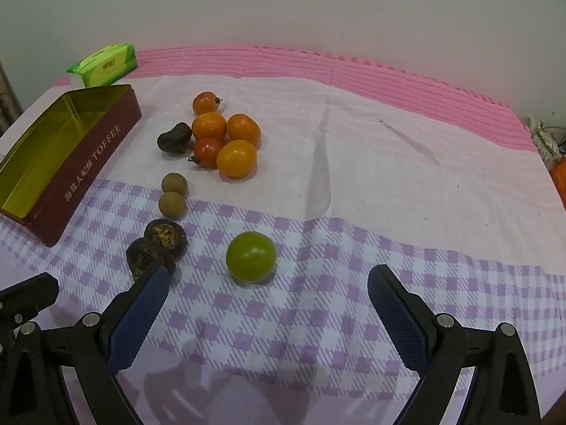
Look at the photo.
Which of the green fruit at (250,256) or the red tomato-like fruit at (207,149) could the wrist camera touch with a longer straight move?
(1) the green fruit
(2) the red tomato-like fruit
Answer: (2)
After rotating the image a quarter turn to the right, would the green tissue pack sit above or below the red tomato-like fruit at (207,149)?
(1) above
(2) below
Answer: (1)
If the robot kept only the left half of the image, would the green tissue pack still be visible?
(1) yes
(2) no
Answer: (1)
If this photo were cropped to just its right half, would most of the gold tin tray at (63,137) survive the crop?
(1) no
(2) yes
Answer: (1)
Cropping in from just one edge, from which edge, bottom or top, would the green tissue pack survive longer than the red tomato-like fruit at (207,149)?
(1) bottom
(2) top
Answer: (1)
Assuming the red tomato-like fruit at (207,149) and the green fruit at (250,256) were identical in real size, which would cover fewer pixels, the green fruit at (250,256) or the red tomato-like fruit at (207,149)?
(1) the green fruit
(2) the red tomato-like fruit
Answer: (2)
